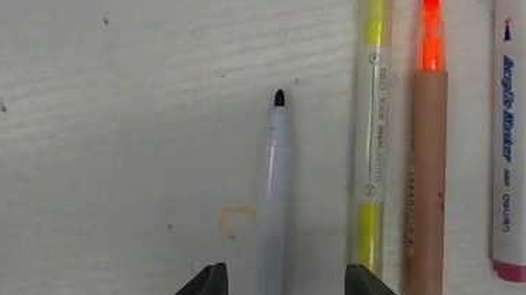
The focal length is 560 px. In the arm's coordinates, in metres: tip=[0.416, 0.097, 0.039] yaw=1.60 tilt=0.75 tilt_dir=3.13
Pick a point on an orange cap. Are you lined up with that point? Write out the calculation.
Orange cap: at (434, 27)
Going straight down, the gripper lands at: (282, 232)
Offset right in the picture ≈ 0.046 m
Offset up in the picture ≈ 0.064 m
Picture right, in the arm's axes = (cos(yaw), sin(yaw)) = (cos(1.60), sin(1.60)) = (-0.029, 1.000)
Picture up, in the arm's axes = (-sin(yaw), cos(yaw)) = (-1.000, -0.029)
Move = offset right × picture right + offset up × picture up = 0.046 × (-0.029, 1.000) + 0.064 × (-1.000, -0.029) = (-0.065, 0.044) m
Goal = tip + move = (0.416, 0.097) + (-0.065, 0.044) = (0.351, 0.141) m
Distance to move = √((-0.065)² + 0.044²) = 0.078 m
Lined up (within 0.02 m)? 0.078 ≥ 0.02, so no
